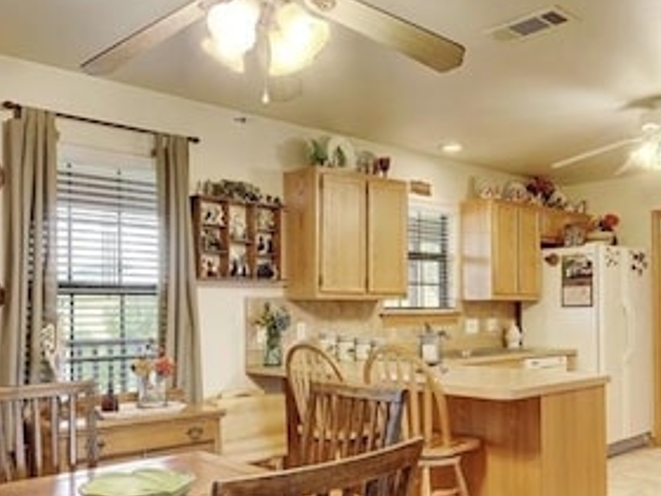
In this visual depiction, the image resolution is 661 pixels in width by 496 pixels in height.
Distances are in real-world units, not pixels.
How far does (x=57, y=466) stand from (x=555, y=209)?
524 cm

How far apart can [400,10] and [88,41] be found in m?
1.42

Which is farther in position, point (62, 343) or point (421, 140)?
point (421, 140)

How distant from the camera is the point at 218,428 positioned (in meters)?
3.55

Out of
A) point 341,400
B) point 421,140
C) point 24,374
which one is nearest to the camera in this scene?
point 341,400

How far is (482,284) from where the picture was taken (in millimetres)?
5794

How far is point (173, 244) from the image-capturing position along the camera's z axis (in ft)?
12.6

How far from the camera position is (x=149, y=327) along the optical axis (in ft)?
12.7

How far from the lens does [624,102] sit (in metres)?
4.30

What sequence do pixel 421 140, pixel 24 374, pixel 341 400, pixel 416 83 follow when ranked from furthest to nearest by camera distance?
pixel 421 140, pixel 416 83, pixel 24 374, pixel 341 400

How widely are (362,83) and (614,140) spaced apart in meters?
2.38

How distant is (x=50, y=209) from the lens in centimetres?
348

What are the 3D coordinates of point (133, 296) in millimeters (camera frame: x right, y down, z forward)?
(-1091, 282, 3861)

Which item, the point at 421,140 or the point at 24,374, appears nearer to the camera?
the point at 24,374

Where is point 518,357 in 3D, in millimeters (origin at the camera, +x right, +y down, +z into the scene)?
(1530, 911, 5586)

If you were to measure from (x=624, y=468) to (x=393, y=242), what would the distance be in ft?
8.50

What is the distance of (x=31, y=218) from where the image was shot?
3.41 metres

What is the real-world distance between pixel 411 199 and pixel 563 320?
1.79 m

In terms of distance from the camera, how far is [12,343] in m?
3.27

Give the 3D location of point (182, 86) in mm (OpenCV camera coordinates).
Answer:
(-807, -866, 3941)

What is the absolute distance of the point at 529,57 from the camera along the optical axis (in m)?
3.56

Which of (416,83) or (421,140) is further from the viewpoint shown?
(421,140)

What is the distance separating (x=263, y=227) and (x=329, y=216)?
0.43m
